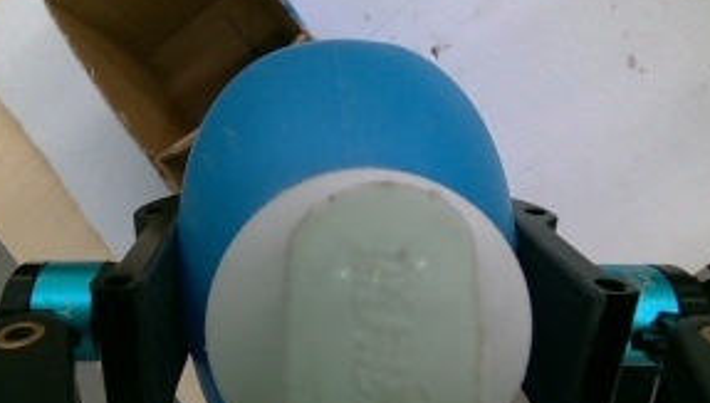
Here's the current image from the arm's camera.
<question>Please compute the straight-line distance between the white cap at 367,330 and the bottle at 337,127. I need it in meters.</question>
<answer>Going straight from the white cap at 367,330 to the bottle at 337,127 covers 0.035 m.</answer>
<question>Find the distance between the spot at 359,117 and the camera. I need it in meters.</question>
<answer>Relative to the camera, the spot at 359,117 sits at a depth of 0.087 m.</answer>
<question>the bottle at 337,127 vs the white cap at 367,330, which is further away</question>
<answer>Between the bottle at 337,127 and the white cap at 367,330, the greater distance from the camera belongs to the bottle.</answer>
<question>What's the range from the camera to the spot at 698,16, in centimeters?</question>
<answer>The depth of the spot at 698,16 is 42.8 cm.</answer>
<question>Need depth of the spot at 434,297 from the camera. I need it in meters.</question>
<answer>Looking through the camera, the spot at 434,297 is about 0.065 m away.</answer>
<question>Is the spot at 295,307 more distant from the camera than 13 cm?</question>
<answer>nope</answer>
